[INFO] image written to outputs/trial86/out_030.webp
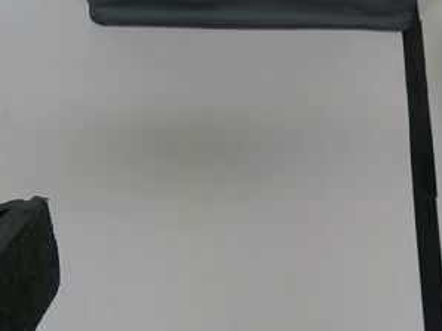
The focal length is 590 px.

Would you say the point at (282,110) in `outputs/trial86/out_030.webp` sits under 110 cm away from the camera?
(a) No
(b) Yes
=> b
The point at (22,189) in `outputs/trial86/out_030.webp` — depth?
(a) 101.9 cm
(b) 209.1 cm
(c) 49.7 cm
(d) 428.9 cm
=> c
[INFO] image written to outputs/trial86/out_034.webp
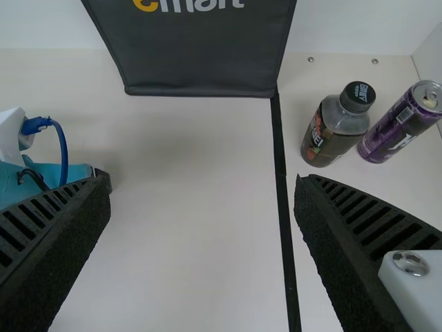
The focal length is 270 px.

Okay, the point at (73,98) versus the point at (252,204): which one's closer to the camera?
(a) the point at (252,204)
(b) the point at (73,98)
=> a
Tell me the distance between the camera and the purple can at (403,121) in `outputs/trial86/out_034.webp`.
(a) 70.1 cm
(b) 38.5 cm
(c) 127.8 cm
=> b
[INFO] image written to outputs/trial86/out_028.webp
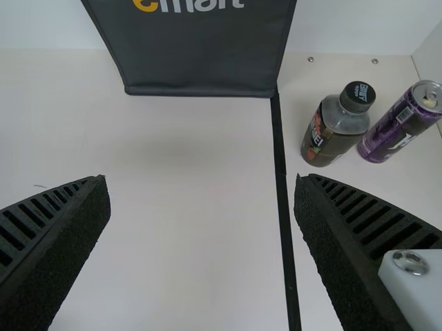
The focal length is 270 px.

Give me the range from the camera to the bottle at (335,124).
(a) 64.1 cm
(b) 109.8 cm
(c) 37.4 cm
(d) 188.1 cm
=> c
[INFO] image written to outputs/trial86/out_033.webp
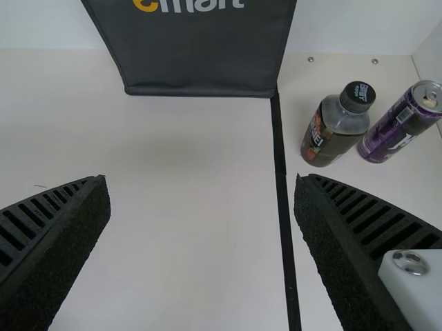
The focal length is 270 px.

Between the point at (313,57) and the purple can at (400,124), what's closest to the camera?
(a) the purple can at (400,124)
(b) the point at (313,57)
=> a
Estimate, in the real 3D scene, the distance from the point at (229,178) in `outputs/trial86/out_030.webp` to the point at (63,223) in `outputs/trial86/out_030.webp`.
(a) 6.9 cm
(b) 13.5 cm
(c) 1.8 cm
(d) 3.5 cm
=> b
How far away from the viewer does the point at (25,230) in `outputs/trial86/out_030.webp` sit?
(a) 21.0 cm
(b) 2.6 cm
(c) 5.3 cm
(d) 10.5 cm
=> d
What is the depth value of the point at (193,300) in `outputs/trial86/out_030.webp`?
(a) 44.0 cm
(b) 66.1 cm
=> a
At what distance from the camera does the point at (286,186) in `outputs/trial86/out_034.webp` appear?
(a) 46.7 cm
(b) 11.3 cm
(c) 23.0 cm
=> a
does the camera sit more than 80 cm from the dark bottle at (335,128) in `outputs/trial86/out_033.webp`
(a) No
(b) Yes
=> a
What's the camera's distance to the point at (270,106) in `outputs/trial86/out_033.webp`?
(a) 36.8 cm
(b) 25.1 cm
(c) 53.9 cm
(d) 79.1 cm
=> c
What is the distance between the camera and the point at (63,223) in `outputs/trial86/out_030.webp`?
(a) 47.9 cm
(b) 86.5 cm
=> a
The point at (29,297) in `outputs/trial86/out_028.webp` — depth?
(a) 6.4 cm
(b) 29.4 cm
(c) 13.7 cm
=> a
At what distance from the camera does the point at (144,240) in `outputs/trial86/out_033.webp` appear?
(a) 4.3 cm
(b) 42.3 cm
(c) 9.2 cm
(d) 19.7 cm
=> b
